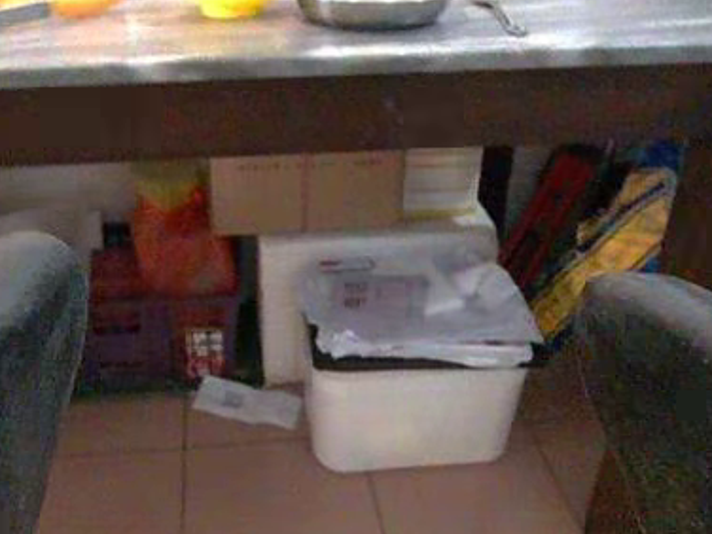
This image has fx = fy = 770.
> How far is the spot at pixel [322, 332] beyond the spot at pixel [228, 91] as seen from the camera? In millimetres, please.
425
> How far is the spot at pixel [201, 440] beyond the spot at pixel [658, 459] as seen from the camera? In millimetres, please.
1133
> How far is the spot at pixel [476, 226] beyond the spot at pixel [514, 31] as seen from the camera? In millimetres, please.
561
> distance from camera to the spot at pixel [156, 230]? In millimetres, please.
1200
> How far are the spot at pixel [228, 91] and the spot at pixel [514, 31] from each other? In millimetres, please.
249
